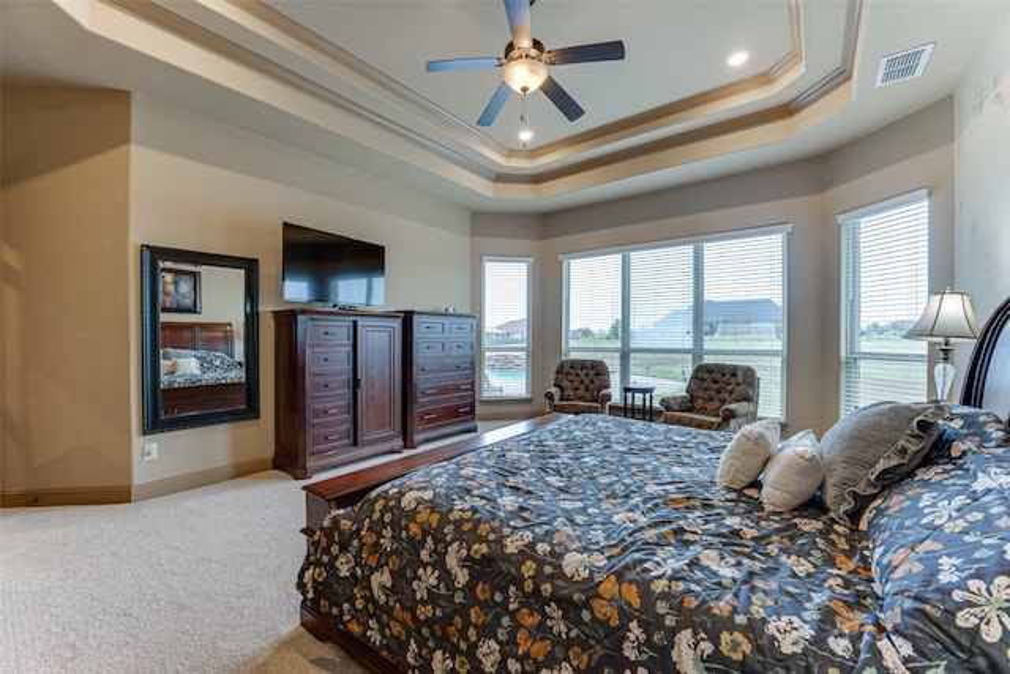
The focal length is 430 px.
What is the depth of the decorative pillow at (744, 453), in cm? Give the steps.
Endpoints: (771, 418), (725, 488)
True size: about 32.9 cm
Apparent size = sqrt((771 - 725)^2 + (488 - 418)^2) = 84 px
Distance = focal length * true size / apparent size = 430 * 32.9 / 84 = 168.4 cm
